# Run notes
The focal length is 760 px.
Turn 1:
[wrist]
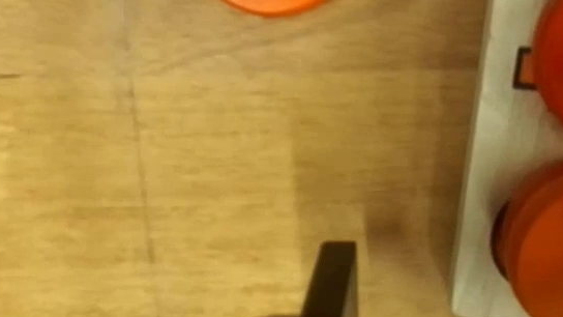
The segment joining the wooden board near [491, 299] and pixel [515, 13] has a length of 69 mm.
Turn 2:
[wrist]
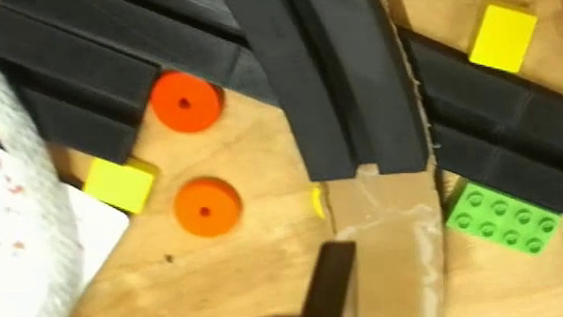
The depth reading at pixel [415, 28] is 407 mm.
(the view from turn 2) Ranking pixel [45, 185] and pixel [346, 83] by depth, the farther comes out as pixel [45, 185].
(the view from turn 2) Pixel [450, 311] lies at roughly 498 mm from the camera.
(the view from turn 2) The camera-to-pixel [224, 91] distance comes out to 433 mm.
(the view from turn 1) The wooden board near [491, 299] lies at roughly 179 mm from the camera.
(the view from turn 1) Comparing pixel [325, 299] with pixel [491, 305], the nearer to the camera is pixel [325, 299].
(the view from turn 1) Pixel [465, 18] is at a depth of 172 mm.
